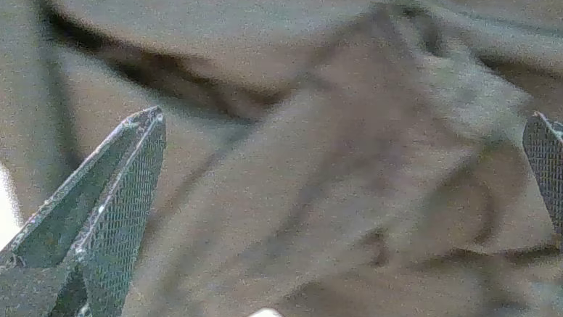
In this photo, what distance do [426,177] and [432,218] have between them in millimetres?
21

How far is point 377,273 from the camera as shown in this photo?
0.557 ft

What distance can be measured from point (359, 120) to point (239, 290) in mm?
79

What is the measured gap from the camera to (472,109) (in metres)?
0.134

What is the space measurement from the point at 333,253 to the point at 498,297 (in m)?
0.062

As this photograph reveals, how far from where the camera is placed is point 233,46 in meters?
0.159

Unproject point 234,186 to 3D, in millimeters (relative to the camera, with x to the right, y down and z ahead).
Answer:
(-16, 10, 164)

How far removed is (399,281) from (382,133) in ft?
0.187

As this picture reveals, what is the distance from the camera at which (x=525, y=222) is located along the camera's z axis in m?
0.152

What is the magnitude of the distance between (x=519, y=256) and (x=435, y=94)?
0.070 meters

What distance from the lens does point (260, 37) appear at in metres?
0.156

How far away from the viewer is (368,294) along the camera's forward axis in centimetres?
17.3

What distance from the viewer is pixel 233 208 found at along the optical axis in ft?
0.547

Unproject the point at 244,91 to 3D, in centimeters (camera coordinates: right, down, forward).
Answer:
(-1.3, -2.5, 17.0)

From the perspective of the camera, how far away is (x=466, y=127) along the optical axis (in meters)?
0.132

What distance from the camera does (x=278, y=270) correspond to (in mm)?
168

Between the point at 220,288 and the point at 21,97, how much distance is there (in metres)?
0.102

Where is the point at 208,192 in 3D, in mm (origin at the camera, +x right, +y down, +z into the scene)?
(-25, 12, 166)
